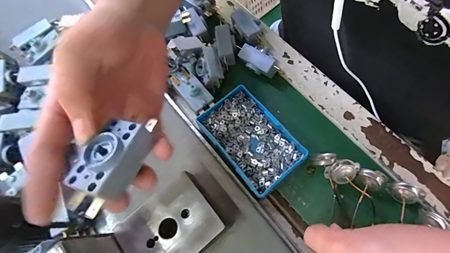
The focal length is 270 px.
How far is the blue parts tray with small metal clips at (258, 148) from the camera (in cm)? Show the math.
Endpoints: (215, 103), (285, 178)
Physical size ≈ 11.5 cm
Size in the image = √((285 − 215)² + (178 − 103)²) = 103 px
Distance = focal length × physical size / size in the image = 270 × 11.5 / 103 = 30.1 cm
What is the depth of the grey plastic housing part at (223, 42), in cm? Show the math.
Endpoints: (220, 25), (229, 65)
Physical size ≈ 5.4 cm
Size in the image = √((229 − 220)² + (65 − 25)²) = 41 px
Distance = focal length × physical size / size in the image = 270 × 5.4 / 41 = 35.6 cm
